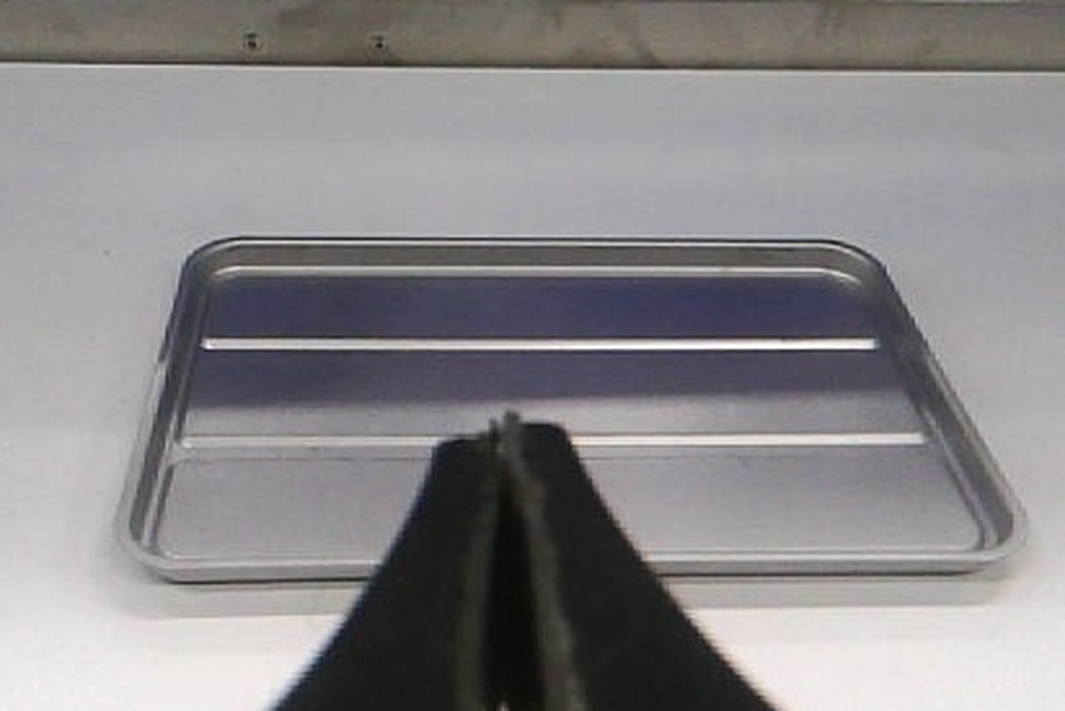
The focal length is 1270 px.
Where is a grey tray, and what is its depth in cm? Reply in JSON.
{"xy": [761, 414], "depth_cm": 38.0}
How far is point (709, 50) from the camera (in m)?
0.590
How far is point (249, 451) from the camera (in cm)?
35.8
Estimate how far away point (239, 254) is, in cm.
43.4
